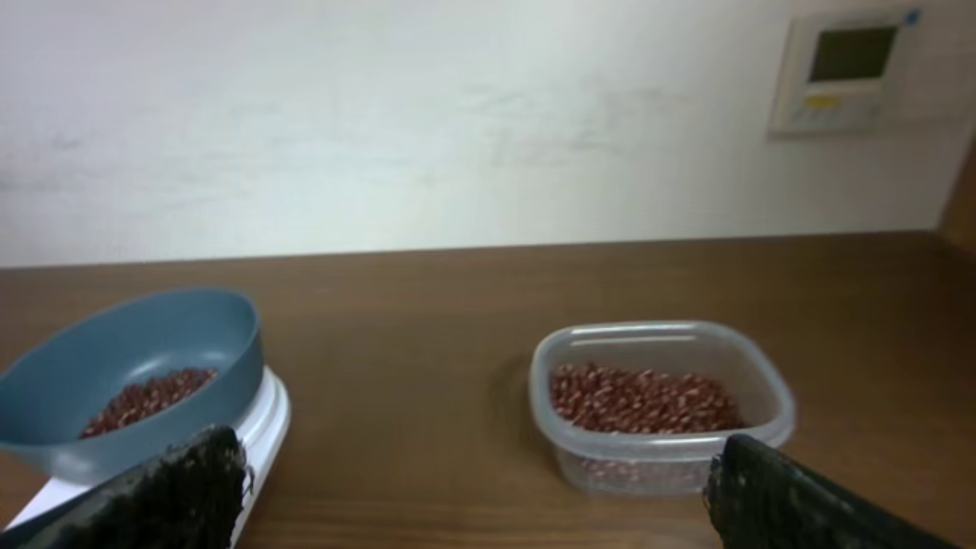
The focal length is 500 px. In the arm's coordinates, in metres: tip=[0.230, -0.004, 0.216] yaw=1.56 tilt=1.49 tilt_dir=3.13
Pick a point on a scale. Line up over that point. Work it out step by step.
Scale: at (263, 427)
Spot straight below the gripper: below the picture
Gap right in the picture ≈ -0.181 m
Gap up in the picture ≈ 0.200 m
Picture right, in the arm's axes = (cos(yaw), sin(yaw)) = (cos(1.56), sin(1.56)) = (0.011, 1.000)
Picture up, in the arm's axes = (-sin(yaw), cos(yaw)) = (-1.000, 0.011)
Move = gap right * picture right + gap up * picture up = -0.181 * (0.011, 1.000) + 0.200 * (-1.000, 0.011) = (-0.202, -0.179) m
New position = tip + move = (0.230, -0.004) + (-0.202, -0.179) = (0.028, -0.183) m
Length of the move = sqrt((-0.202)^2 + (-0.179)^2) = 0.270 m
Already lined up (within 0.02 m)? 0.270 >= 0.02, so no
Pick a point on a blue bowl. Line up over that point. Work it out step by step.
Blue bowl: at (185, 328)
Spot straight below the gripper: below the picture
Gap right in the picture ≈ -0.267 m
Gap up in the picture ≈ 0.275 m
Picture right, in the arm's axes = (cos(yaw), sin(yaw)) = (cos(1.56), sin(1.56)) = (0.011, 1.000)
Picture up, in the arm's axes = (-sin(yaw), cos(yaw)) = (-1.000, 0.011)
Move = gap right * picture right + gap up * picture up = -0.267 * (0.011, 1.000) + 0.275 * (-1.000, 0.011) = (-0.278, -0.264) m
New position = tip + move = (0.230, -0.004) + (-0.278, -0.264) = (-0.048, -0.268) m
Length of the move = sqrt((-0.278)^2 + (-0.264)^2) = 0.383 m
Already lined up (within 0.02 m)? 0.383 >= 0.02, so no
